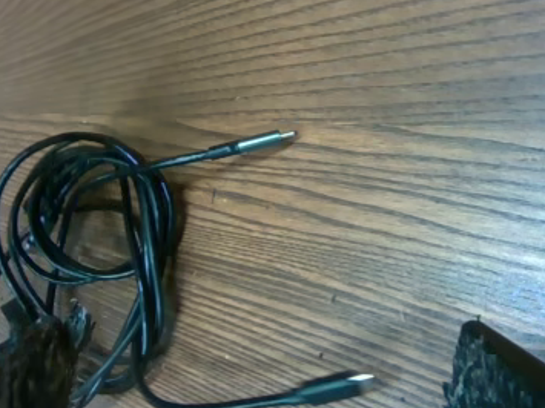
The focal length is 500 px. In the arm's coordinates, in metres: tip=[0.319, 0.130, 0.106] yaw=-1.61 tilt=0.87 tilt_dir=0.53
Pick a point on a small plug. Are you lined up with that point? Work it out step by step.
Small plug: at (344, 385)
Going straight down, the gripper lands at: (433, 323)
Offset right in the picture ~ -0.038 m
Offset up in the picture ~ -0.026 m
Picture right, in the arm's axes = (cos(yaw), sin(yaw)) = (cos(-1.61), sin(-1.61)) = (-0.039, -0.999)
Picture up, in the arm's axes = (-sin(yaw), cos(yaw)) = (0.999, -0.039)
Move = offset right * picture right + offset up * picture up = -0.038 * (-0.039, -0.999) + (-0.026) * (0.999, -0.039) = (-0.024, 0.039) m
Goal = tip + move = (0.319, 0.130) + (-0.024, 0.039) = (0.295, 0.169) m
Length of the move = sqrt((-0.024)**2 + 0.039**2) = 0.046 m
Lined up (within 0.02 m)? 0.046 >= 0.02, so no
